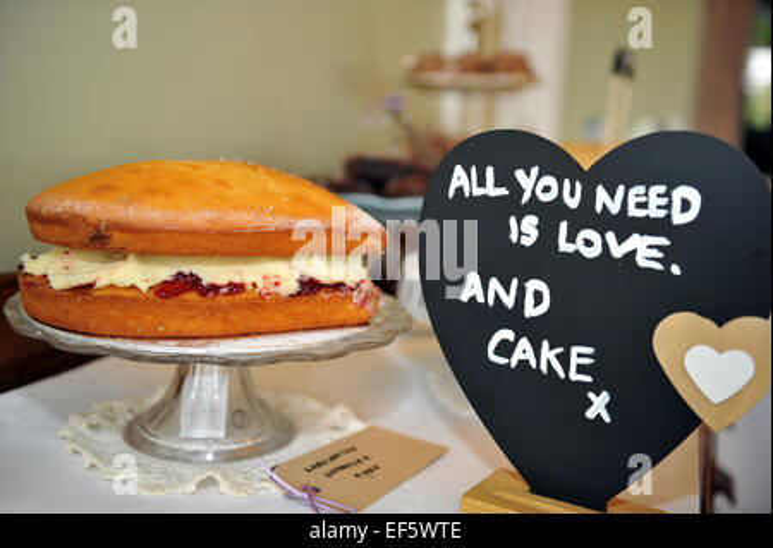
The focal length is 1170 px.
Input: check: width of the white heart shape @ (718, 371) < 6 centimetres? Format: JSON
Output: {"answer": true}
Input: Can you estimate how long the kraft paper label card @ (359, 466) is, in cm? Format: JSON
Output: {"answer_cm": 9.7}
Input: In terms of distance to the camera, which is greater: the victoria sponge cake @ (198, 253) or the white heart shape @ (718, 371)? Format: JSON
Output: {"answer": "victoria sponge cake"}
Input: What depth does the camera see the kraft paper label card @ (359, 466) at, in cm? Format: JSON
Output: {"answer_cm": 67.2}
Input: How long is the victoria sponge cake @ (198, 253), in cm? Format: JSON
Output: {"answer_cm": 20.2}
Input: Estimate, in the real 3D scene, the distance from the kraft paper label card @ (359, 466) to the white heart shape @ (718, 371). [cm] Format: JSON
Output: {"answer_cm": 22.4}
